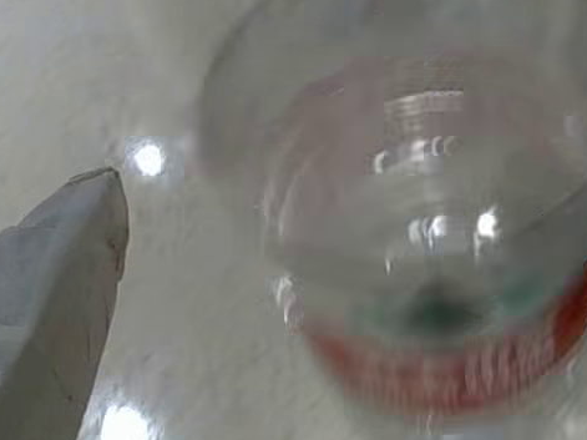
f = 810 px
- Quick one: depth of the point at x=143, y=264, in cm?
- 28.3cm
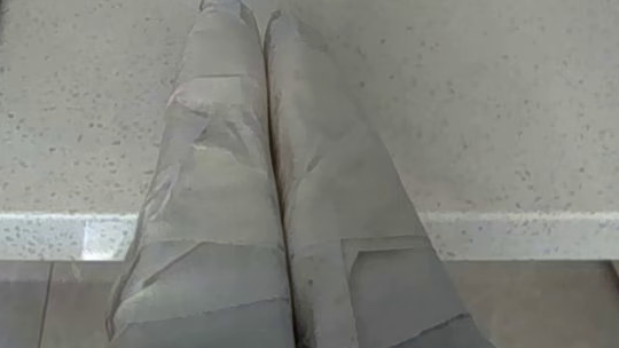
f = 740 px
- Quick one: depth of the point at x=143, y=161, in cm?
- 37.8cm
